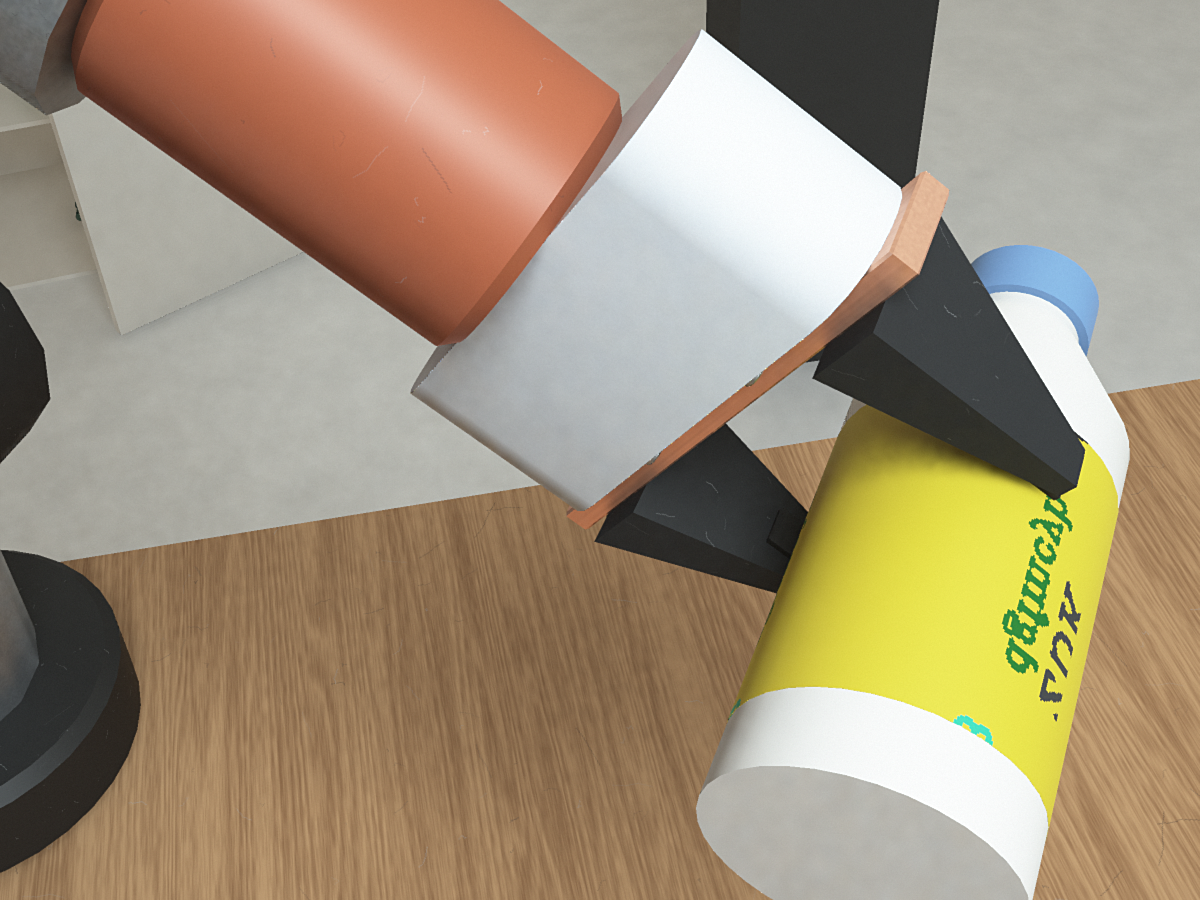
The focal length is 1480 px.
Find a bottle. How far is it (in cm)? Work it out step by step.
Location: (927, 644)
Endpoints: (794, 548), (1095, 615)
Span in pixels = sqrt((1095 - 794)^2 + (615 - 548)^2) = 308 px
Actual span ≈ 5.4 cm
Depth = focal length * actual span / span in pixels = 1480 * 5.4 / 308 = 25.9 cm
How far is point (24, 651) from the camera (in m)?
0.456
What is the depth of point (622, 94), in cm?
220.5
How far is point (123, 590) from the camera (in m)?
0.535
